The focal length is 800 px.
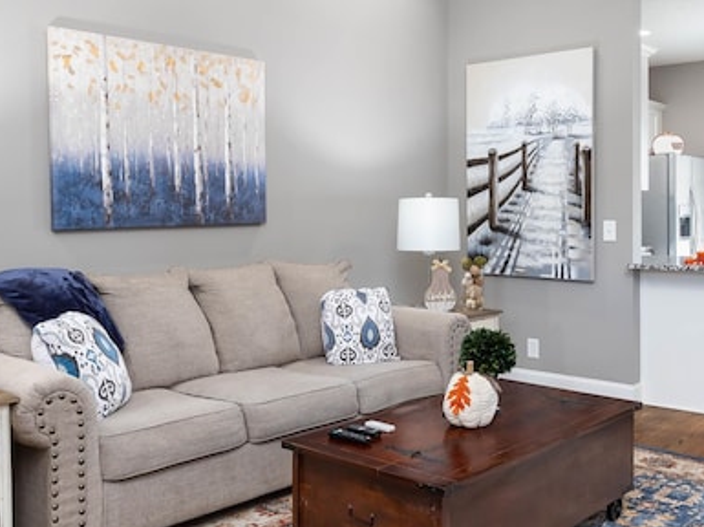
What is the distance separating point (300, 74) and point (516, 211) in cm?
167

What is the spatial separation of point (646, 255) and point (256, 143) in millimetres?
3245

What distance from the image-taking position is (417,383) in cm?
381

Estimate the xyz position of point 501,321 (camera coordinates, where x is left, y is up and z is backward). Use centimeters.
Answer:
(-102, -39, -535)

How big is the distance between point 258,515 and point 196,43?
230 centimetres

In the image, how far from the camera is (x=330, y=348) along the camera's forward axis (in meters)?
3.93

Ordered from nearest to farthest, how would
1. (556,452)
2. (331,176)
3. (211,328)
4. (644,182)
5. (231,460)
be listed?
(556,452) → (231,460) → (211,328) → (331,176) → (644,182)

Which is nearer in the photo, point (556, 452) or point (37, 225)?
point (556, 452)

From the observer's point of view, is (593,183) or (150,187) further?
(593,183)

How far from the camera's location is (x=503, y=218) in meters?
5.25

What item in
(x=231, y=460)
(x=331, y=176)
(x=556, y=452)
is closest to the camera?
(x=556, y=452)

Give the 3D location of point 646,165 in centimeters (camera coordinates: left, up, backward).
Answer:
(-225, 75, -595)

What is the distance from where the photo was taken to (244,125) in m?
4.23

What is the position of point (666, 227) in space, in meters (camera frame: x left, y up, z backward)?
(-2.47, 0.28, -6.10)

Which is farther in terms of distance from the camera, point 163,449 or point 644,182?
point 644,182

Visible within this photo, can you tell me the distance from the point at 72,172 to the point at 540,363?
10.2ft

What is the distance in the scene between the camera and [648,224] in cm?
615

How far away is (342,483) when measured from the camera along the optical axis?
2.51 meters

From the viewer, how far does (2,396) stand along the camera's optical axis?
8.53 ft

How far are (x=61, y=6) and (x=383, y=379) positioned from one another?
216 cm

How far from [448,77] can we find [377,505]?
3801mm

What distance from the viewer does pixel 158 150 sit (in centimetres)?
389

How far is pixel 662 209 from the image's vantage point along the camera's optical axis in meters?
6.08
